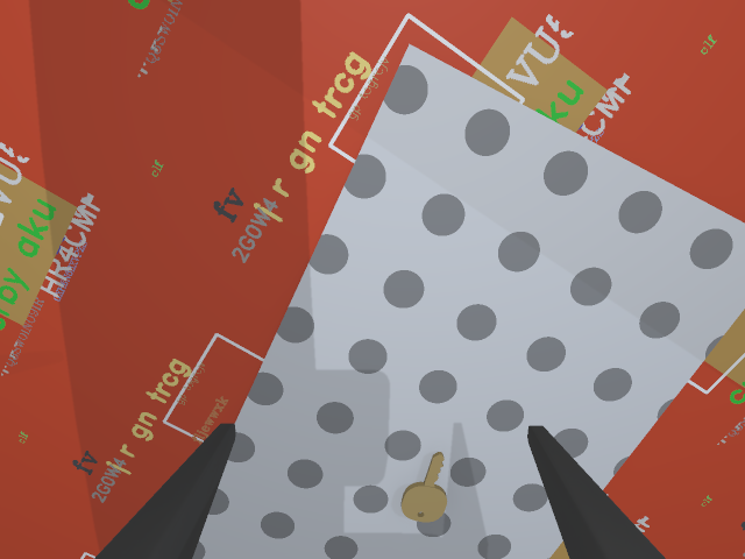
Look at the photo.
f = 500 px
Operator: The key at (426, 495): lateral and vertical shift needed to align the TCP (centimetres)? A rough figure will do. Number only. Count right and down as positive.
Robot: (3, 13)
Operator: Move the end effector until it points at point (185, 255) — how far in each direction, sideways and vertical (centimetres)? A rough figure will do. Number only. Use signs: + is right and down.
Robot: (-10, -2)
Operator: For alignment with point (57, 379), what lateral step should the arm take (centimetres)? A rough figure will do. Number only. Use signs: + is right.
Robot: -18
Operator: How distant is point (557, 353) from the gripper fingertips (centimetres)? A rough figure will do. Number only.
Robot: 15
